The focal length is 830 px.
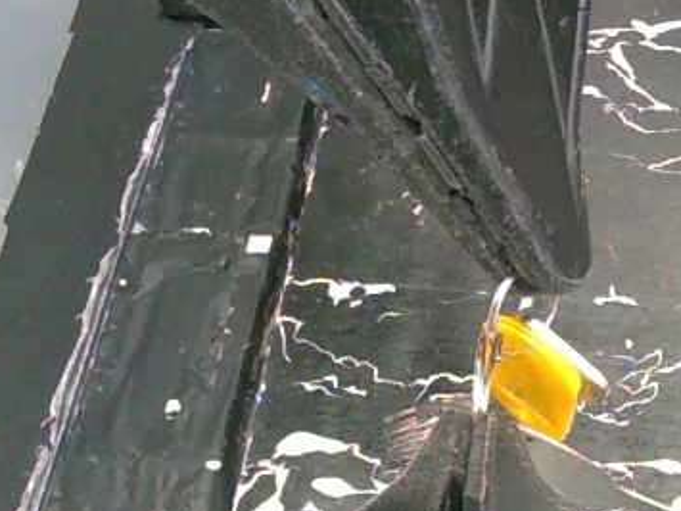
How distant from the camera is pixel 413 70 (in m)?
0.12

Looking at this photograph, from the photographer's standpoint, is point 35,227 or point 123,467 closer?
point 123,467

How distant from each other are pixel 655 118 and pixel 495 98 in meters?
0.25

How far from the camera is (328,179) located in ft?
1.20

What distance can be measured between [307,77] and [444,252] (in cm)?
21.7

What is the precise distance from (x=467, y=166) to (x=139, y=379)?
248 mm

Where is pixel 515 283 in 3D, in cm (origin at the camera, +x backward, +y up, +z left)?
(-13.7, -0.5, -2.9)

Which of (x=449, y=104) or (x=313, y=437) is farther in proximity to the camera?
(x=313, y=437)

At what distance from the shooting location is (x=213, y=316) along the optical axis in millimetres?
349

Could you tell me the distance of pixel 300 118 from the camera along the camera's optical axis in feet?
1.28

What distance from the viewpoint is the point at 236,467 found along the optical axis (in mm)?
316

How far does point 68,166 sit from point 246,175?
0.08 m

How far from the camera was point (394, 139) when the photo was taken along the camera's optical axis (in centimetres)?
12.7

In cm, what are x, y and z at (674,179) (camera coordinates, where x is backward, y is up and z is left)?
(-32.9, 3.2, -13.7)

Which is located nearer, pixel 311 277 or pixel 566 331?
pixel 566 331

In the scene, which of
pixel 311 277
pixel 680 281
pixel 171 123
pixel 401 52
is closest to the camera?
pixel 401 52

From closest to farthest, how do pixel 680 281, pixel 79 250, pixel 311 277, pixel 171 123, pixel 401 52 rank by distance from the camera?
pixel 401 52 → pixel 680 281 → pixel 311 277 → pixel 79 250 → pixel 171 123

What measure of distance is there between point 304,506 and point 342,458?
0.84 inches

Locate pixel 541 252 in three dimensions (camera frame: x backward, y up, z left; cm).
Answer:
(-12.8, 0.1, -3.1)

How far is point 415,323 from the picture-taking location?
1.064 feet

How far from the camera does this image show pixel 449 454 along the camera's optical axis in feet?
0.38

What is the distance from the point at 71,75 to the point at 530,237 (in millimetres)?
343

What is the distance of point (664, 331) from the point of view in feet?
0.98
